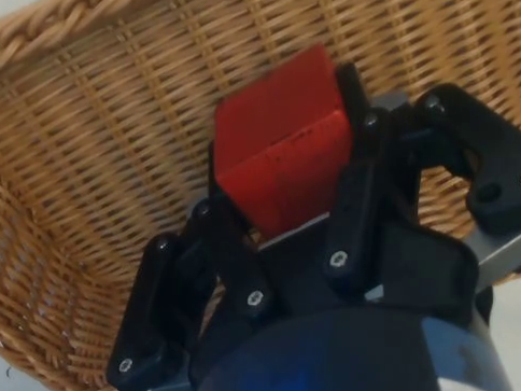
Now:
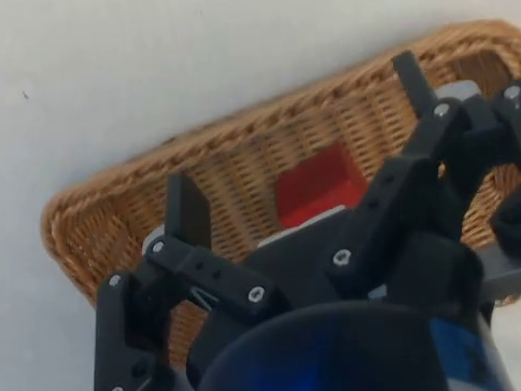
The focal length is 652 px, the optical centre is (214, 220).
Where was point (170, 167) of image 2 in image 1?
[21, 46]
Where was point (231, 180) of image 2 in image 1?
[146, 84]
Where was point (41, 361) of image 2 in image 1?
out of view
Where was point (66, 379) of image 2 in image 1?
out of view
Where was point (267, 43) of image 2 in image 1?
out of view
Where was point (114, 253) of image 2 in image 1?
out of view
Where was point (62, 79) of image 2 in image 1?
out of view
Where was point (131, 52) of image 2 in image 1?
out of view
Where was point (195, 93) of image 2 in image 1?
out of view
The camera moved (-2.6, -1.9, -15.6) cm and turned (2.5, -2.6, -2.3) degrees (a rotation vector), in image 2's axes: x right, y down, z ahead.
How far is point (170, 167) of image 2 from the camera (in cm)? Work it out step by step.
Same point in image 1: (21, 46)
Lens distortion: small
Corrected for the turn = (21, 46) rotated by (-2.5, 2.6, 2.3) degrees = (61, 71)
Parallax in x = 61 - 170 = -109 px
Pixels from centre = 61 - 214 = -153 px
Depth = (focal length × move right - pixels from centre × move ahead) / parallax = (652 × (-2.6) - (-153) × (-15.6)) / (-109) = (-1695.2 - 2386.8) / (-109) = -4082 / (-109) = 37.4 cm
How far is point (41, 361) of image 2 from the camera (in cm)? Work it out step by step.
Same point in image 1: out of view, so can't triangulate
Estimated depth ≈ 56.2 cm
